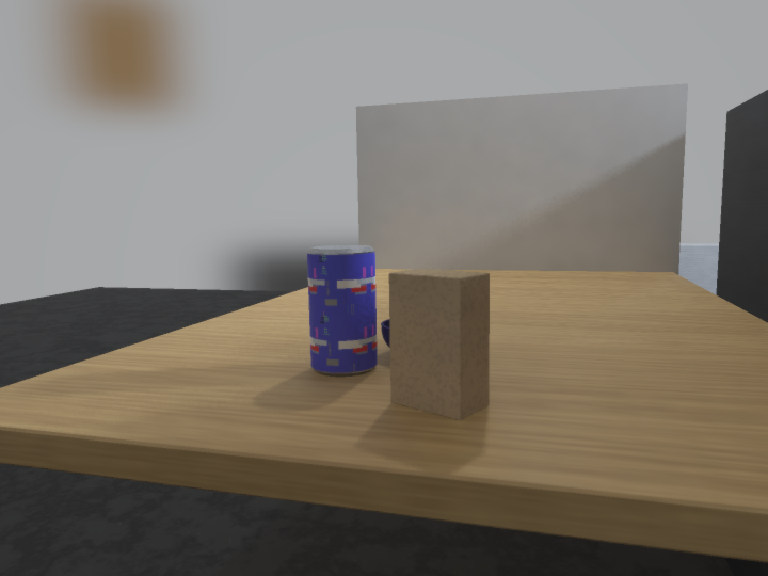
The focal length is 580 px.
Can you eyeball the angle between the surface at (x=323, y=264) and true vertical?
0 deg
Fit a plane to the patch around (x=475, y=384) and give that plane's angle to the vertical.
0 deg
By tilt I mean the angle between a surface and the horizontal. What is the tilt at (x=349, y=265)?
90 deg
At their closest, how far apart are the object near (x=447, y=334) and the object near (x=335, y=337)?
72 millimeters
